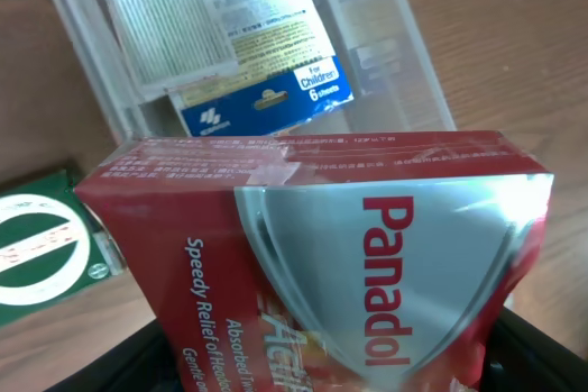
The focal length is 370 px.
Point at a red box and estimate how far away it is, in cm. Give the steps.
Pixel: (330, 252)
Edges: (128, 266), (534, 260)
Size in pixels = √((534 − 128)² + (266 − 260)²) = 406 px
True size ≈ 7.1 cm
Depth = focal length × true size / size in pixels = 370 × 7.1 / 406 = 6.5 cm
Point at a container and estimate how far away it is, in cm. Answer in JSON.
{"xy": [367, 17], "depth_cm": 26.9}
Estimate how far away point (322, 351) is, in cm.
7.0
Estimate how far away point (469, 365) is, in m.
0.07
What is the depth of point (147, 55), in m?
0.17
